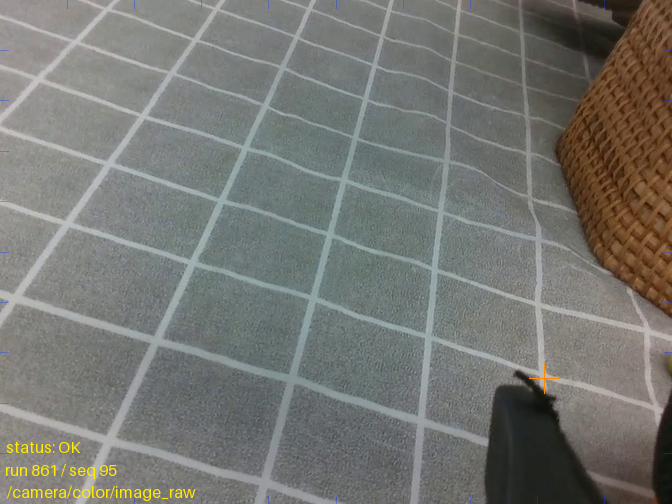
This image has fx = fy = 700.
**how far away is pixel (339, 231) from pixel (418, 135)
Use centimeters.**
Looks like 9.6 centimeters.

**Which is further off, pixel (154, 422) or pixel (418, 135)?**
Pixel (418, 135).

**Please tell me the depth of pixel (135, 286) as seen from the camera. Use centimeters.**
Around 23.3 centimeters.

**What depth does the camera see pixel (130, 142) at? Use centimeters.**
It's roughly 28.5 centimeters from the lens.

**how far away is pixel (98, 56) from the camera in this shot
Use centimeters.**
32.0 centimeters, roughly.

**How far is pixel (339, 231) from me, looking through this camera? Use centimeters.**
Depth: 28.4 centimeters.

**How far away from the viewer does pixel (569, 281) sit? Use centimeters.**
About 30.9 centimeters from the camera.

